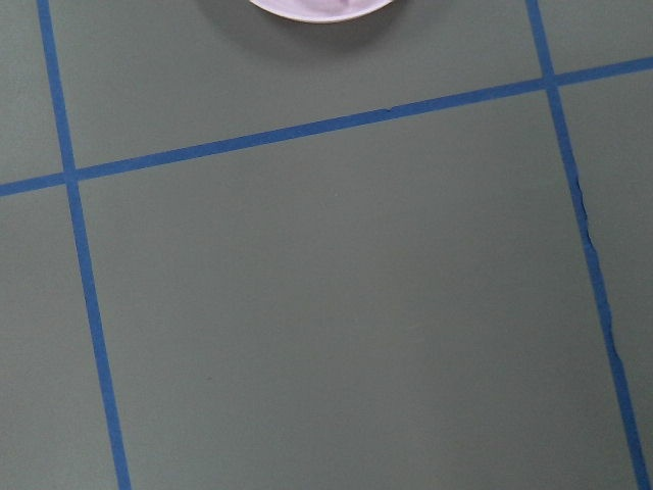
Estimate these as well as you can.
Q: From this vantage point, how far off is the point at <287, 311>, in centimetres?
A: approximately 38.6 centimetres
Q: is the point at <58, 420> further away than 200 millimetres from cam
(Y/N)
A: Y
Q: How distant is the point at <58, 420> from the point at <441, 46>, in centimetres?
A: approximately 44.0 centimetres
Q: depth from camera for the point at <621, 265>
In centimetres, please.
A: approximately 38.1 centimetres
